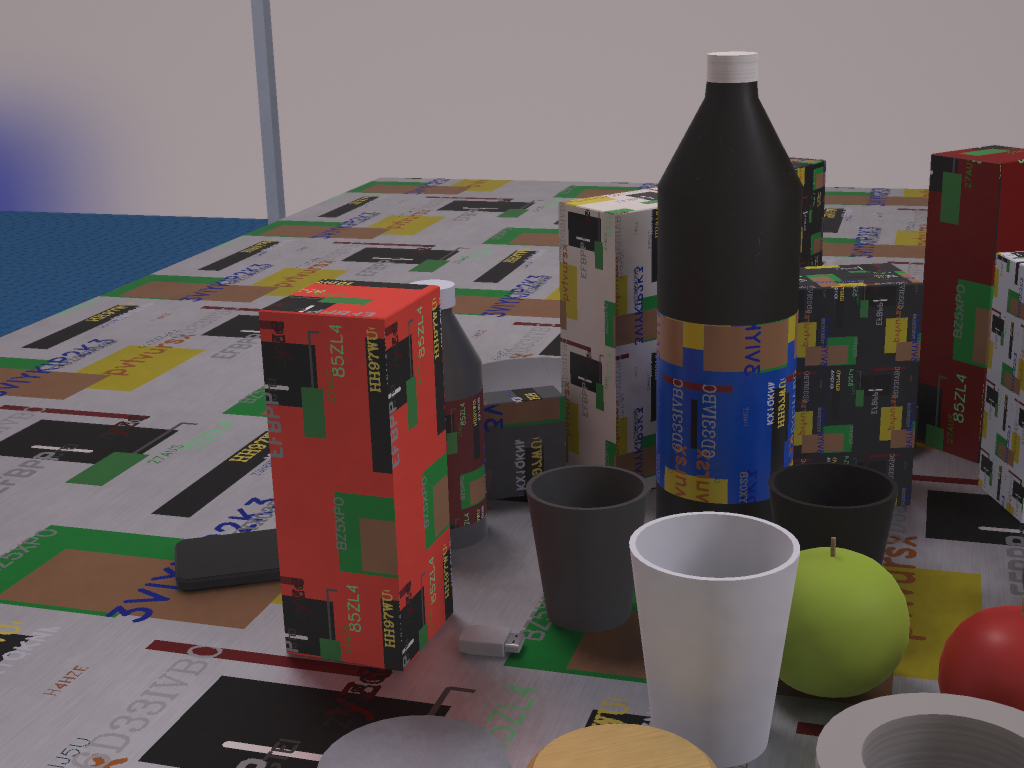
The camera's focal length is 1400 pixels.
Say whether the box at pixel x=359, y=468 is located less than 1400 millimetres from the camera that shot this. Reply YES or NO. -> YES.
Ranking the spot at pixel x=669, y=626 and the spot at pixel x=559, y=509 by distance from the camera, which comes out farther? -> The spot at pixel x=559, y=509.
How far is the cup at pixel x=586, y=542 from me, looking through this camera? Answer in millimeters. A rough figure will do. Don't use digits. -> Seven hundred seventy-four millimetres.
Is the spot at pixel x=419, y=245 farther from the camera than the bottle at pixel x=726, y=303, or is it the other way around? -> The spot at pixel x=419, y=245.
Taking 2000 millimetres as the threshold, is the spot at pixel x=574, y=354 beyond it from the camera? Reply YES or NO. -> NO.
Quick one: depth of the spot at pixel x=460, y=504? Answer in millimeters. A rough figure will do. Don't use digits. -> Nine hundred six millimetres.
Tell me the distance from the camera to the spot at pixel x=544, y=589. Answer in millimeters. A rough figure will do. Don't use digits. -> Eight hundred nine millimetres.
